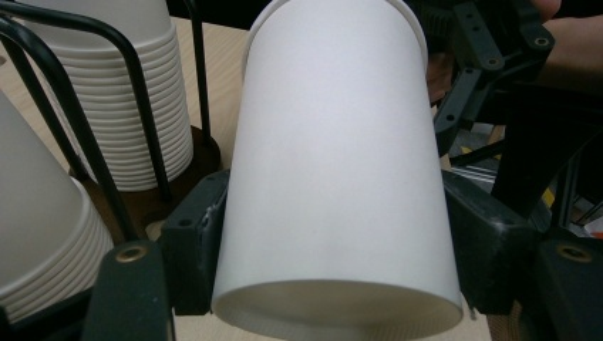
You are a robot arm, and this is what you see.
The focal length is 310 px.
Estimate the camera's range to the point at 88,41. [centimetres] Roughly is fine.
15
Taking 4.9 cm as the threshold, is the point at 356,40 beyond it from the camera?
yes
How much distance separates the camera from the point at 471,230? [centimetres] Roughly is fine.
7
depth from camera for the point at 16,181
[centimetres] Roughly is fine.
11
farther from camera: the point at 59,223 or the point at 316,95?
point at 59,223
Can you tell how far the point at 17,249 is from the camera? [centimetres] Roughly is fine.
11
